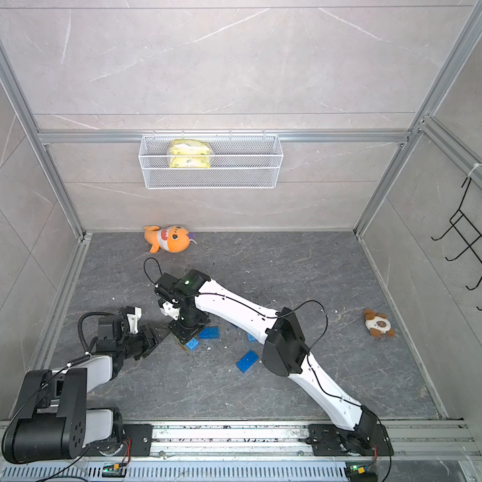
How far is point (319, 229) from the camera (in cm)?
125.9
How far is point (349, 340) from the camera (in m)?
0.930
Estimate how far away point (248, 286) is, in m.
1.062
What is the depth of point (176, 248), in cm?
110.1
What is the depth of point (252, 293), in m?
1.043
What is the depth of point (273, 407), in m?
0.807
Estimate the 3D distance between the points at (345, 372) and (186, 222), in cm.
78.6
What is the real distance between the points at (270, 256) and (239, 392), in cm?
53.0
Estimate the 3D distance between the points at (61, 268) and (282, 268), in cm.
86.5
